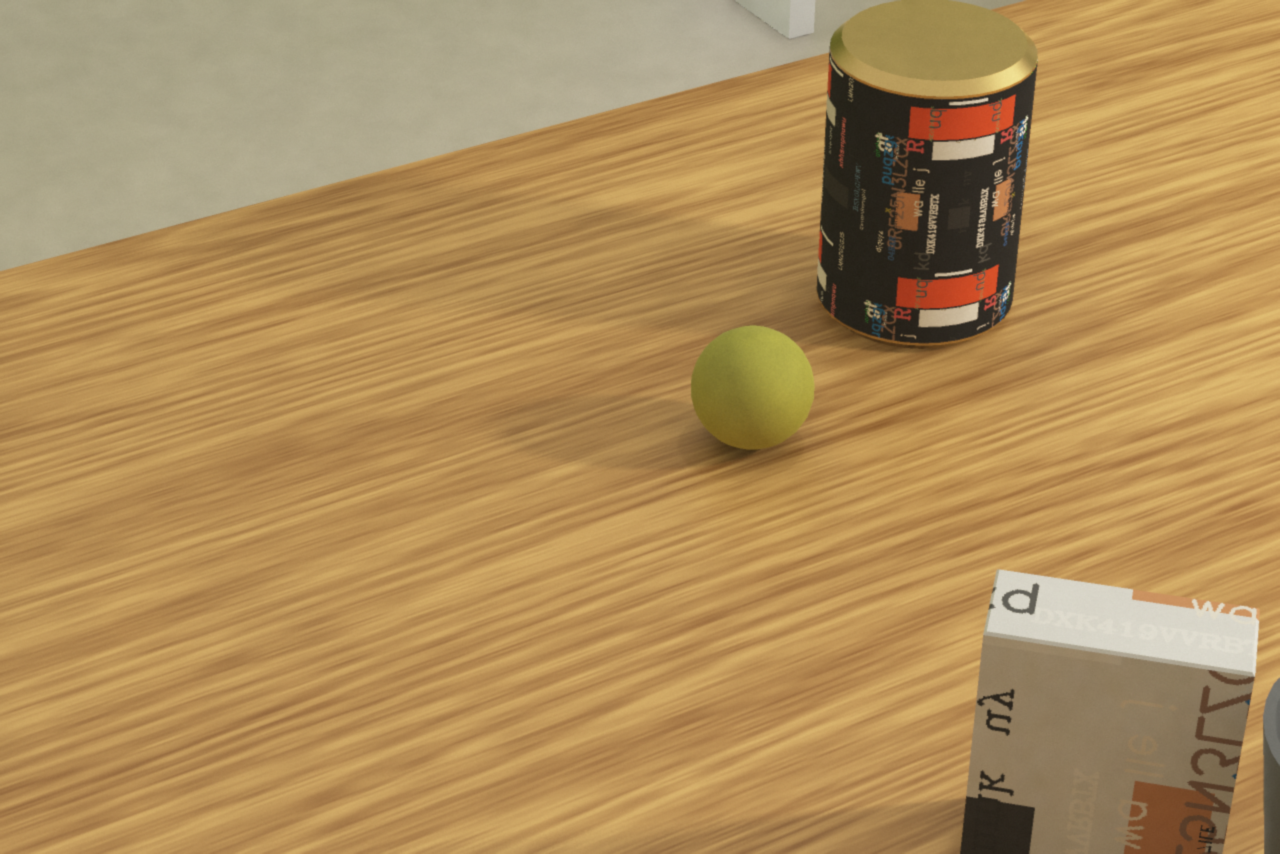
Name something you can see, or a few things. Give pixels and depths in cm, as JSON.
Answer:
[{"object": "box", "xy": [1106, 720], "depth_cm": 69.5}]

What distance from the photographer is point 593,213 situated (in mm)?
1040

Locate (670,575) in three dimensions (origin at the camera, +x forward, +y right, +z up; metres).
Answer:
(0.845, 0.010, -0.048)

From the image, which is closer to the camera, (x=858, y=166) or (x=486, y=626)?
(x=486, y=626)

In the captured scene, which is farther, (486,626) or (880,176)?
(880,176)

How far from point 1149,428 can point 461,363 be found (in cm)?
24.8

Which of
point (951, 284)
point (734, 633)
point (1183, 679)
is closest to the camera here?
point (1183, 679)

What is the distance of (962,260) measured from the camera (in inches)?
36.82

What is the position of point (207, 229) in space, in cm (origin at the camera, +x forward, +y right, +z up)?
(102.7, -17.1, 7.8)

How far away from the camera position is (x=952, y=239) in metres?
0.929

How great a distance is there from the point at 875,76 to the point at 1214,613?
10.99 inches

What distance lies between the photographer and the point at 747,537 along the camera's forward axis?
863mm

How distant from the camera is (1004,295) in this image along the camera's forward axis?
961mm

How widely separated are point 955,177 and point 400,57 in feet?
6.603

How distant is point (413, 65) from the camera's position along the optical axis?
285.0 centimetres

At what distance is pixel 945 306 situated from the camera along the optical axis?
37.20 inches

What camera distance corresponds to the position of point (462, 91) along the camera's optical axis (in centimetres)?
280.0
